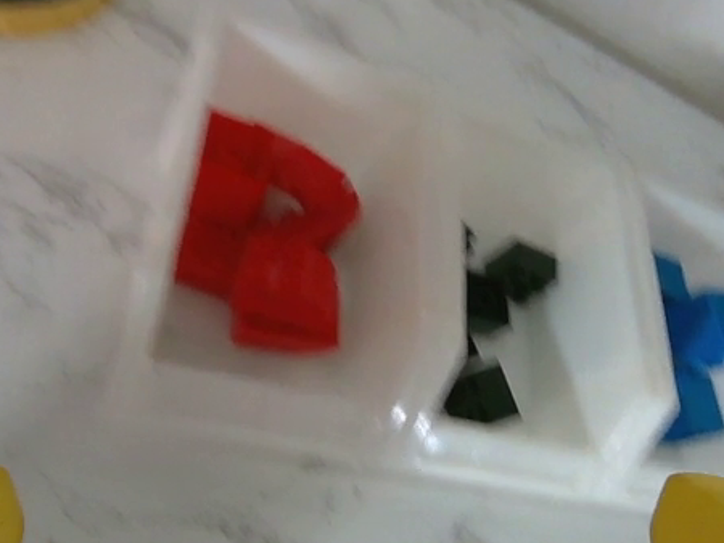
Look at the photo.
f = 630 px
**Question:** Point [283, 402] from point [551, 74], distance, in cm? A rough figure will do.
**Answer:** about 39 cm

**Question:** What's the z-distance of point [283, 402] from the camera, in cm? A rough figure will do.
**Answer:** about 25 cm

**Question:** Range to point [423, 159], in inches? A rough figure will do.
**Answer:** about 12 in

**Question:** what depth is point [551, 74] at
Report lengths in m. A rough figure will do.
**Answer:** about 0.53 m

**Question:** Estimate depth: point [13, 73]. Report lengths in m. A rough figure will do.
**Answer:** about 0.31 m

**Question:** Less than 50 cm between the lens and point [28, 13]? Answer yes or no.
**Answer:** yes

